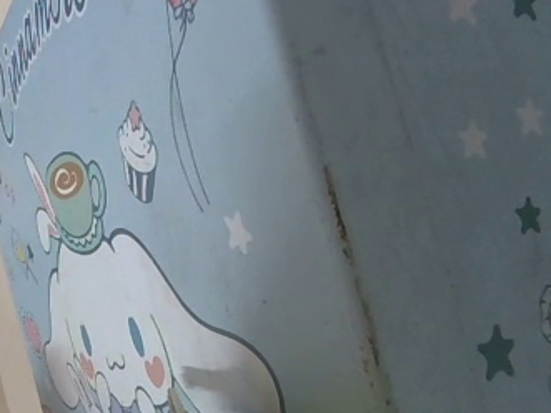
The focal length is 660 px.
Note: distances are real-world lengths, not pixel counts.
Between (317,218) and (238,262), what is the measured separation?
18 mm

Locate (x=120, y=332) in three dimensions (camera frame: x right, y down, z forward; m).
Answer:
(-0.032, 0.026, 0.133)

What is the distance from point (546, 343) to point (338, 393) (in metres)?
0.034

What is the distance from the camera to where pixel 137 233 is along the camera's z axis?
0.117 meters

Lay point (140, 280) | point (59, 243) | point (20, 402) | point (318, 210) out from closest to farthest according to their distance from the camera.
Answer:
1. point (318, 210)
2. point (140, 280)
3. point (59, 243)
4. point (20, 402)

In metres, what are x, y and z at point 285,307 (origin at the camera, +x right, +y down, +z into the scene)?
(0.001, 0.013, 0.085)

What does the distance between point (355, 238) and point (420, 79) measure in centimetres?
2.5

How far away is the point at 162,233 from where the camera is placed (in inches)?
4.30

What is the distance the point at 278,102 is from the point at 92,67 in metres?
0.056

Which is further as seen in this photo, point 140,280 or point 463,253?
point 140,280

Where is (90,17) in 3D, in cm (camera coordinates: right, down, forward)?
(-3.3, -3.4, 11.7)

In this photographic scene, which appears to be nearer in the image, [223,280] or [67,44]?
[223,280]

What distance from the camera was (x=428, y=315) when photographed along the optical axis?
8.1cm

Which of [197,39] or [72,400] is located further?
[72,400]

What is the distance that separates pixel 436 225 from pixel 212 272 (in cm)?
3.3

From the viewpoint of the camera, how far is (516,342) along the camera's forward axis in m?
0.091

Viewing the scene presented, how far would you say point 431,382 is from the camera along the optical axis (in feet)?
0.261

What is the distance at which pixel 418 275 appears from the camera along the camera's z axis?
0.082 meters

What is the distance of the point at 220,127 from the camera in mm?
89

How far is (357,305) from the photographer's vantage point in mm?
76

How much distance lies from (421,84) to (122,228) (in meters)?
0.062

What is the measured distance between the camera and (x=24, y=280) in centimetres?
18.8

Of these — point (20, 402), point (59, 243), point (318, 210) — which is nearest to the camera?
point (318, 210)
